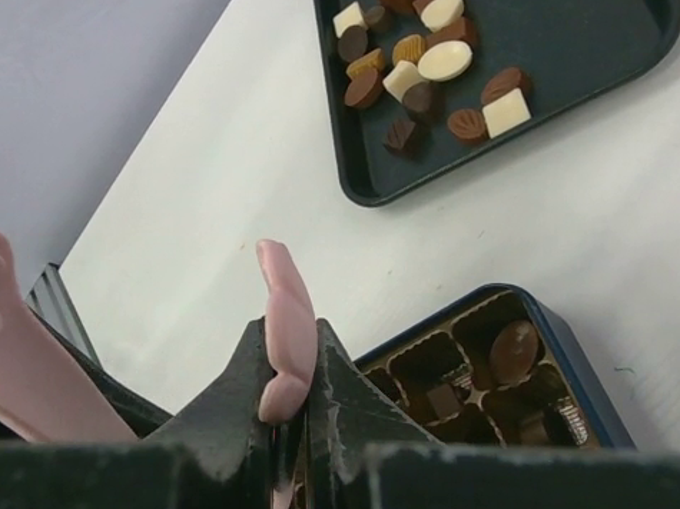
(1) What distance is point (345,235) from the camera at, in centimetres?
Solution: Roughly 48.2 centimetres from the viewpoint.
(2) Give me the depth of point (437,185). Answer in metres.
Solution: Looks like 0.445 metres.
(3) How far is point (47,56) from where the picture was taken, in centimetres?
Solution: Approximately 67.5 centimetres.
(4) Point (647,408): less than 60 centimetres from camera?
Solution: Yes.
